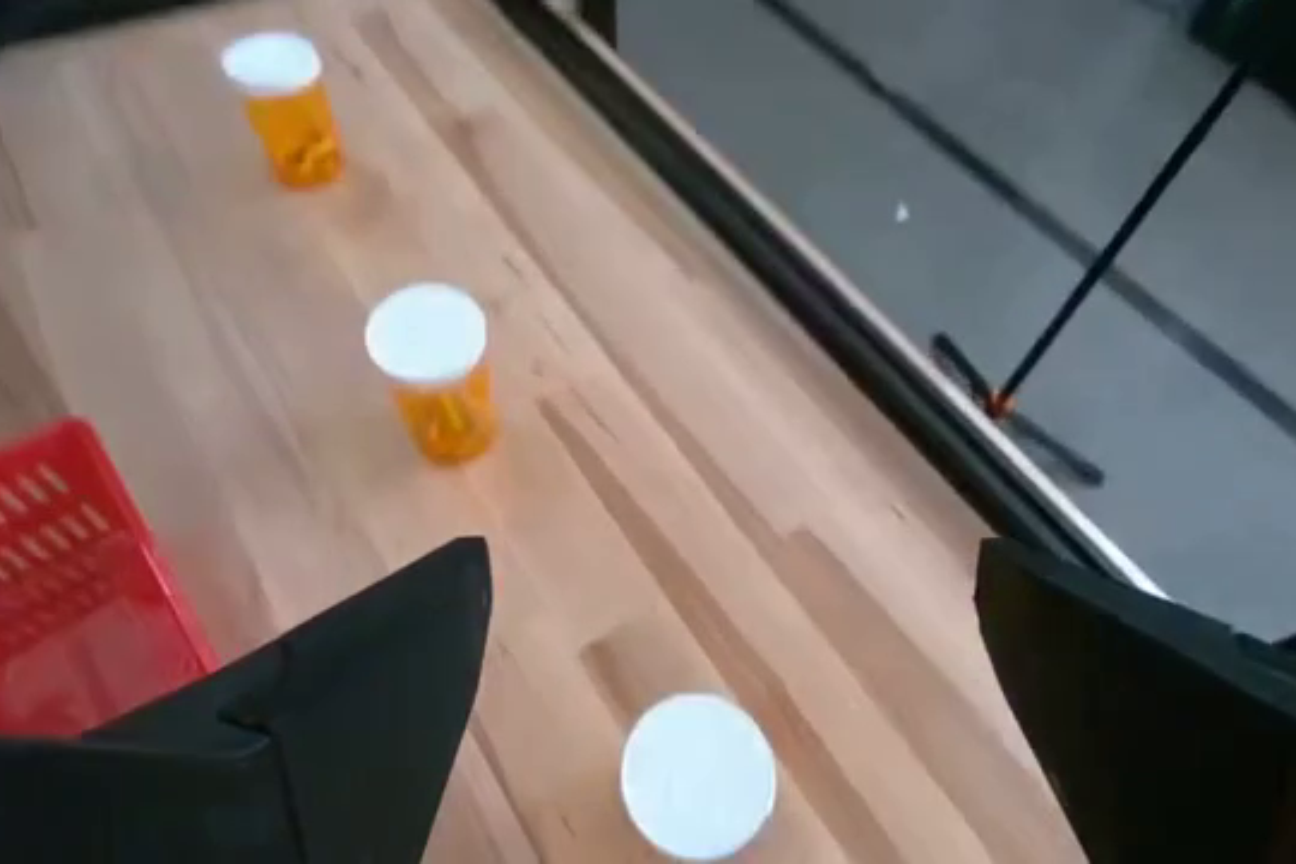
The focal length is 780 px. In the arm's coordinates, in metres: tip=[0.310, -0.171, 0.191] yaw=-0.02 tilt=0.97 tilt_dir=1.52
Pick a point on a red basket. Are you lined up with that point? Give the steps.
Red basket: at (46, 637)
Going straight down, the gripper lands at: (690, 774)
Offset right in the picture ≈ -0.239 m
Offset up in the picture ≈ 0.055 m
Picture right, in the arm's axes = (cos(yaw), sin(yaw)) = (cos(-0.02), sin(-0.02)) = (1.000, -0.020)
Picture up, in the arm's axes = (-sin(yaw), cos(yaw)) = (0.020, 1.000)
Move = offset right × picture right + offset up × picture up = -0.239 × (1.000, -0.020) + 0.055 × (0.020, 1.000) = (-0.238, 0.060) m
Target = tip + move = (0.310, -0.171) + (-0.238, 0.060) = (0.072, -0.111) m
Length of the move = √((-0.238)² + 0.060²) = 0.245 m
Lined up (within 0.02 m)? 0.245 ≥ 0.02, so no
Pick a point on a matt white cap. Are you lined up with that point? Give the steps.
Matt white cap: at (270, 61)
Going straight down, the gripper lands at: (690, 774)
Offset right in the picture ≈ -0.210 m
Offset up in the picture ≈ 0.329 m
Picture right, in the arm's axes = (cos(yaw), sin(yaw)) = (cos(-0.02), sin(-0.02)) = (1.000, -0.020)
Picture up, in the arm's axes = (-sin(yaw), cos(yaw)) = (0.020, 1.000)
Move = offset right × picture right + offset up × picture up = -0.210 × (1.000, -0.020) + 0.329 × (0.020, 1.000) = (-0.203, 0.333) m
Target = tip + move = (0.310, -0.171) + (-0.203, 0.333) = (0.107, 0.162) m
Length of the move = √((-0.203)² + 0.333²) = 0.390 m
Lined up (within 0.02 m)? 0.390 ≥ 0.02, so no
